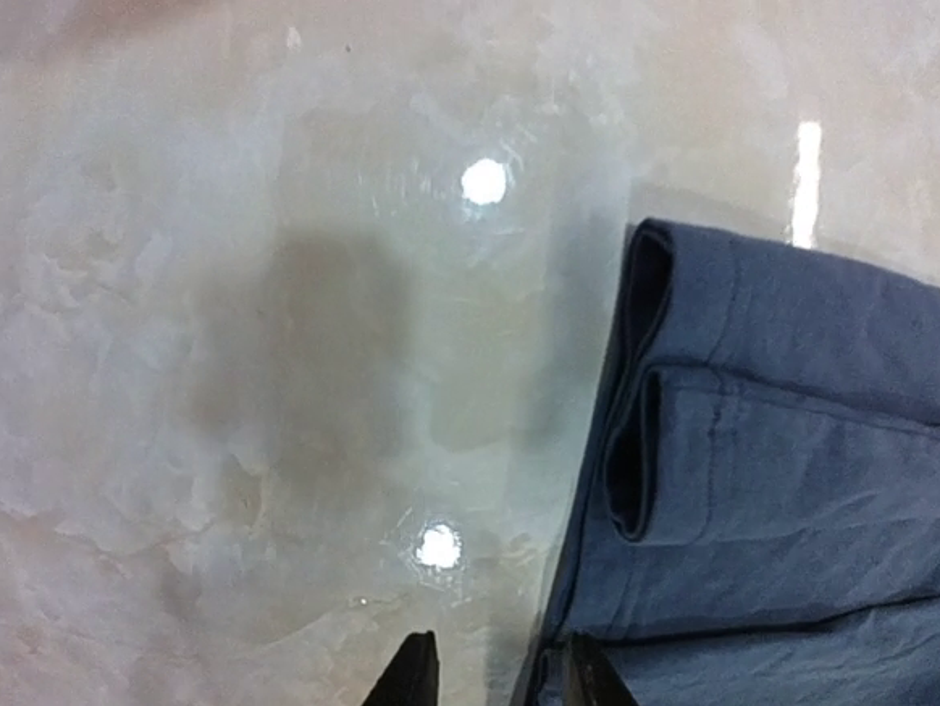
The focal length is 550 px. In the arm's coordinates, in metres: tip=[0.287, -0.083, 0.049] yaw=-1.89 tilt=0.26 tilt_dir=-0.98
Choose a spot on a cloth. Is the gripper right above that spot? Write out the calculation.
Cloth: pixel (790, 556)
Going straight down, the gripper lands at: (469, 528)
Error right in the picture ≈ 0.110 m
Error up in the picture ≈ -0.027 m
Picture right, in the arm's axes = (cos(yaw), sin(yaw)) = (cos(-1.89), sin(-1.89)) = (-0.314, -0.949)
Picture up, in the arm's axes = (-sin(yaw), cos(yaw)) = (0.949, -0.314)
Move = error right × picture right + error up × picture up = 0.110 × (-0.314, -0.949) + (-0.027) × (0.949, -0.314) = (-0.060, -0.096) m
Goal = tip + move = (0.287, -0.083) + (-0.060, -0.096) = (0.227, -0.179) m
Length of the move = √((-0.060)² + (-0.096)²) = 0.113 m
Lined up (within 0.02 m)? 0.113 ≥ 0.02, so no
